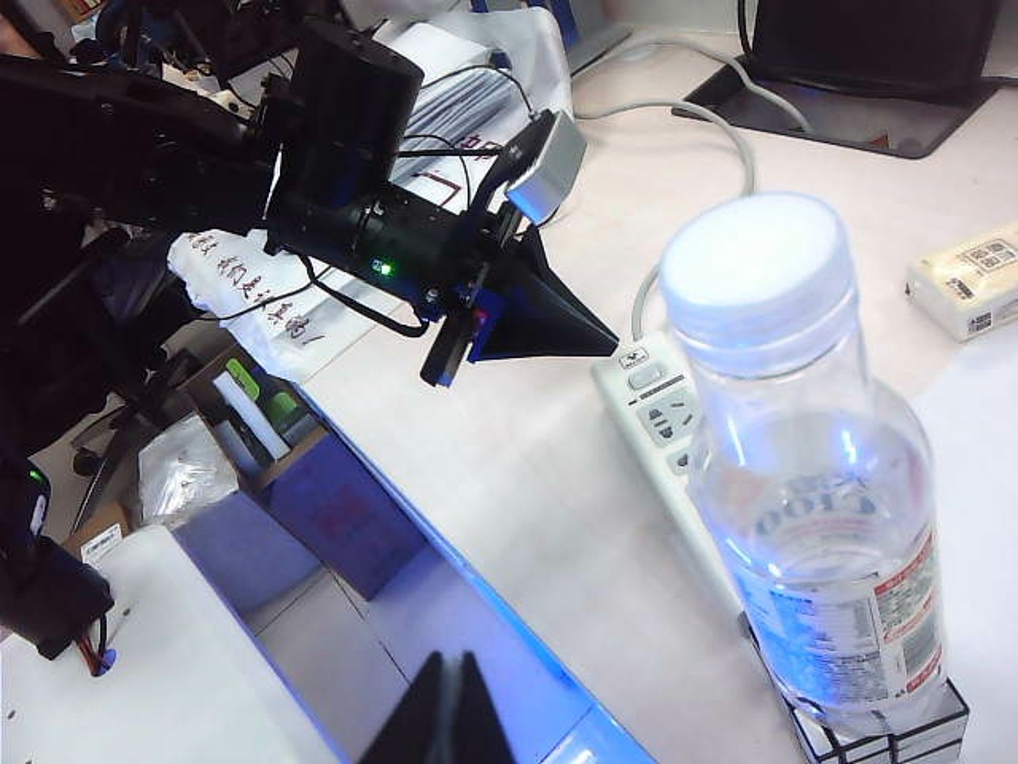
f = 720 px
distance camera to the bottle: 7.1 inches
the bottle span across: 2.4 inches
